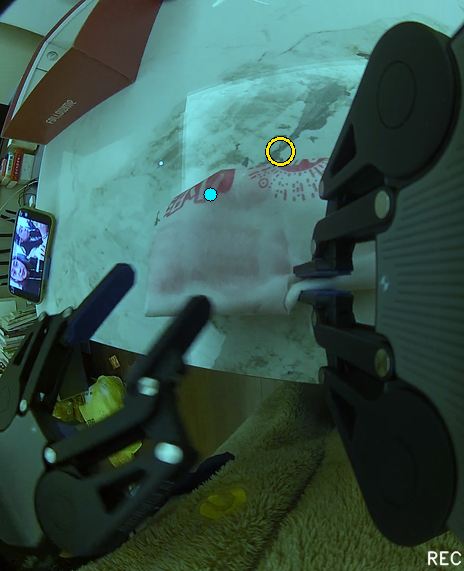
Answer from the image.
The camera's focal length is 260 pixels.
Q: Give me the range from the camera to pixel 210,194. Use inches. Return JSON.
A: {"value_in": 6.5}
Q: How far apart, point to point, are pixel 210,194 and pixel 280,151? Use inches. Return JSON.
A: {"value_in": 2.6}
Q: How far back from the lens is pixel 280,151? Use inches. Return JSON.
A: {"value_in": 7.1}
